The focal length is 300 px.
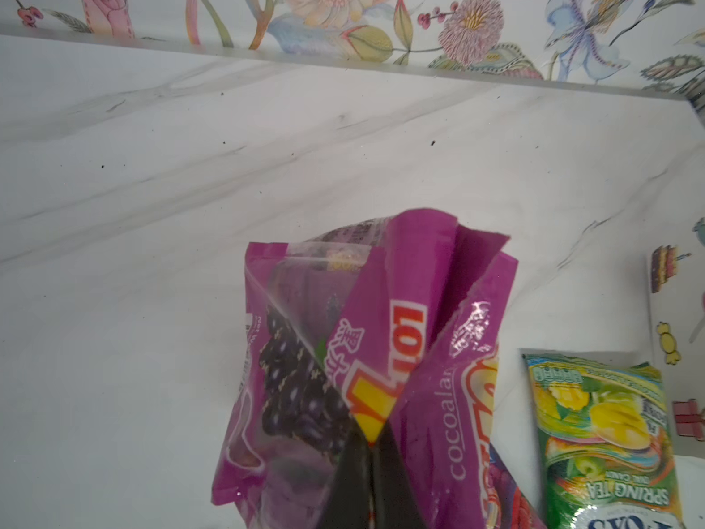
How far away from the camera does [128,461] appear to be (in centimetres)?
22.9

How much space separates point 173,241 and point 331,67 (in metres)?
0.274

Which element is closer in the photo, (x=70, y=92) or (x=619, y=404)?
(x=619, y=404)

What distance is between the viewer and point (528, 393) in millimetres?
277

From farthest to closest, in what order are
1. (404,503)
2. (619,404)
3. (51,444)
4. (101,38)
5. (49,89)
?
(101,38), (49,89), (619,404), (51,444), (404,503)

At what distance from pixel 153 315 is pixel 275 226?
0.122m

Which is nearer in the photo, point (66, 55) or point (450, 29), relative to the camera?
point (66, 55)

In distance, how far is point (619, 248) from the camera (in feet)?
1.137

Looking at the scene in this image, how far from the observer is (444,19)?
1.265ft

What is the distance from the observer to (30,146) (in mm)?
299

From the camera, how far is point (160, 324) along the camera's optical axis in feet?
0.856

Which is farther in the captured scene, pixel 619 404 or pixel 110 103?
pixel 110 103

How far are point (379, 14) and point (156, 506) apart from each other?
50.9 centimetres

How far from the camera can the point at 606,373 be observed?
0.870ft

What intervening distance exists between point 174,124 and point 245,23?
0.159 m

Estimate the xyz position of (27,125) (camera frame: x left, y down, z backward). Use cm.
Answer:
(30.9, -12.5, -30.6)

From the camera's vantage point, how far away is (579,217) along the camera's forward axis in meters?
0.355

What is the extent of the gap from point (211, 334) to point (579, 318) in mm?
365

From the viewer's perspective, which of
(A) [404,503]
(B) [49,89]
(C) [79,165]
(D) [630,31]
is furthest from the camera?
(D) [630,31]

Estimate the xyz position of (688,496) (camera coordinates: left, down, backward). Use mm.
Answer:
(-312, 201, -262)

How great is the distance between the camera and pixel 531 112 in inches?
15.95

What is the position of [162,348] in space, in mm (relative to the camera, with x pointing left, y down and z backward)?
(152, 63, -255)

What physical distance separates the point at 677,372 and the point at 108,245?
0.539 metres
